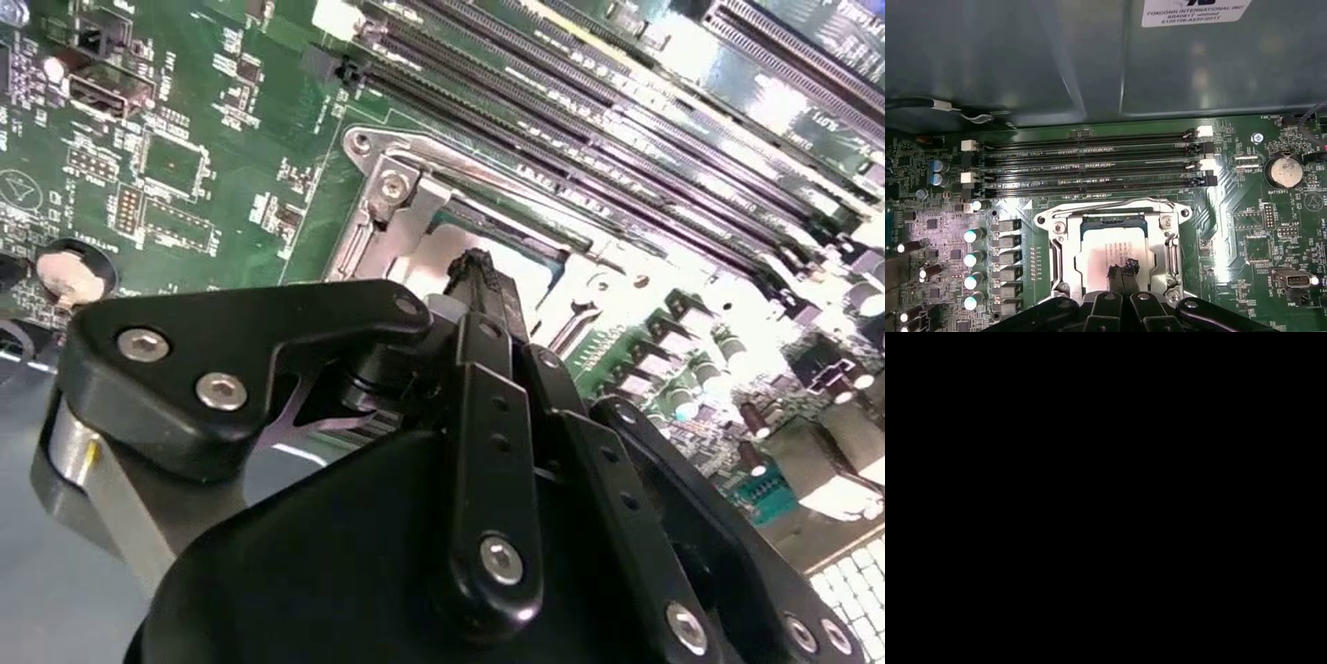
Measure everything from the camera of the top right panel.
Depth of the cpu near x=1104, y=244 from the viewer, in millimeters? Roughly 173 mm.
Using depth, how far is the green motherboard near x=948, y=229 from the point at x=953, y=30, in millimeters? 142 mm or so.
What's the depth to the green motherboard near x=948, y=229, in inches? I'd estimate 7.3 in.
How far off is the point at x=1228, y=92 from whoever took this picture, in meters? Roughly 0.148 m.
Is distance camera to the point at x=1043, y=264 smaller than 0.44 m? yes
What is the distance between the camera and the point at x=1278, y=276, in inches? Roughly 6.7 in.
